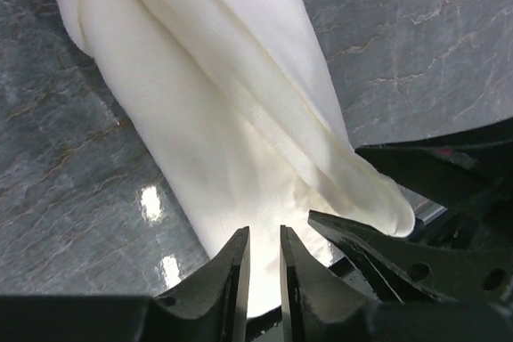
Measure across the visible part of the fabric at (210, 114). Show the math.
Physical size ≈ 9.5 cm
Edge pixels: (148, 148), (321, 54)
Size in pixels = √((321 − 148)² + (148 − 54)²) = 197 px
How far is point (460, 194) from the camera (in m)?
0.179
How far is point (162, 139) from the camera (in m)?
0.152
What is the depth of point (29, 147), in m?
0.130
